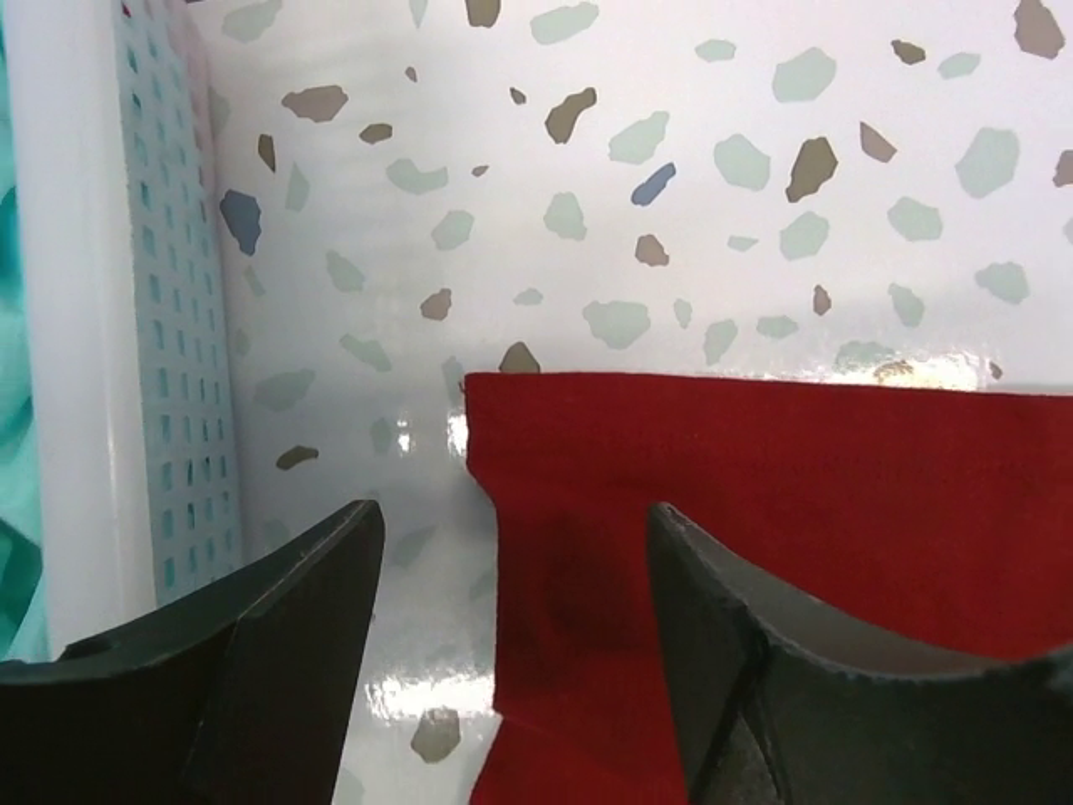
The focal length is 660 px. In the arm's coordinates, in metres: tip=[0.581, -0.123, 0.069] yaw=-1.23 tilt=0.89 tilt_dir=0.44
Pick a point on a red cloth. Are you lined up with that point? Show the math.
Red cloth: pixel (911, 507)
Going straight down, the gripper lands at: (535, 498)
Error right in the image ≈ 0.106 m
Error up in the image ≈ -0.001 m
Image right, in the arm's axes = (cos(yaw), sin(yaw)) = (cos(-1.23), sin(-1.23)) = (0.334, -0.942)
Image up, in the arm's axes = (-sin(yaw), cos(yaw)) = (0.942, 0.334)
Move = error right × image right + error up × image up = 0.106 × (0.334, -0.942) + (-0.001) × (0.942, 0.334) = (0.034, -0.100) m
Goal = tip + move = (0.581, -0.123) + (0.034, -0.100) = (0.615, -0.223) m
Distance to move = √(0.034² + (-0.100)²) = 0.106 m
Lined up (within 0.02 m)? 0.106 ≥ 0.02, so no
